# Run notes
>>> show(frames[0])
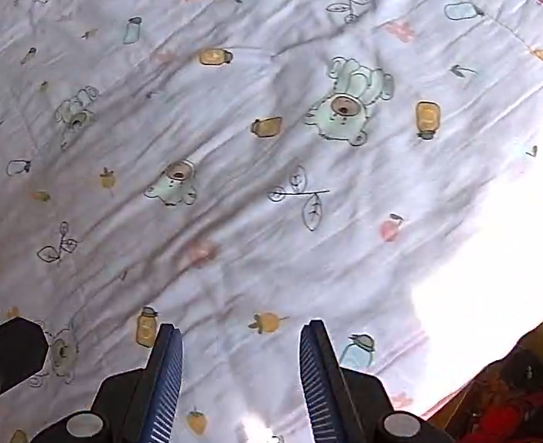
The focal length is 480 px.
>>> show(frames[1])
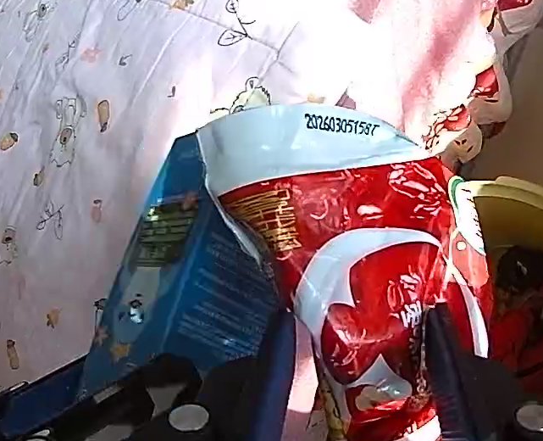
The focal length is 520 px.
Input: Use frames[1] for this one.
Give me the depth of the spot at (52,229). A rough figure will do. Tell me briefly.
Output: 0.36 m or so.
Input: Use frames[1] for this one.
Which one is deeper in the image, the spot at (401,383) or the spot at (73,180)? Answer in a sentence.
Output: The more distant is the spot at (73,180).
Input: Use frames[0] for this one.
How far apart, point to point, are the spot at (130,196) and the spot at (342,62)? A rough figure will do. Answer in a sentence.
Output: It's about 0.17 m.
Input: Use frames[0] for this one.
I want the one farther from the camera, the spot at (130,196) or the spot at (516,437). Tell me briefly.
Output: The spot at (516,437), I'd say.
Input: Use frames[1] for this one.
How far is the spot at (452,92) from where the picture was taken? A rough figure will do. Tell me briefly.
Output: Estimated at 0.44 m.
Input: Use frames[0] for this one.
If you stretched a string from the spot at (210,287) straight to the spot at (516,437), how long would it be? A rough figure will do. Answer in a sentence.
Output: I get 0.58 m.
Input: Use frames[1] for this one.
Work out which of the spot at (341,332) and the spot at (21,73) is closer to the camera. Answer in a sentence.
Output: It looks like the spot at (341,332) is nearer.
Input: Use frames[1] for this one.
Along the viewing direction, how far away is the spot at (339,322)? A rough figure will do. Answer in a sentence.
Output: The camera is 0.11 m from the spot at (339,322).
